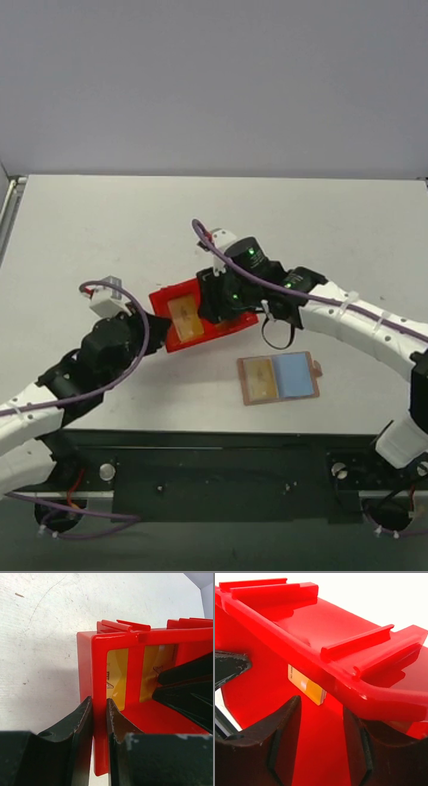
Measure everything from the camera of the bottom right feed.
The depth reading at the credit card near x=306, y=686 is 200 millimeters.
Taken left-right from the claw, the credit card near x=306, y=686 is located 16 millimeters left.
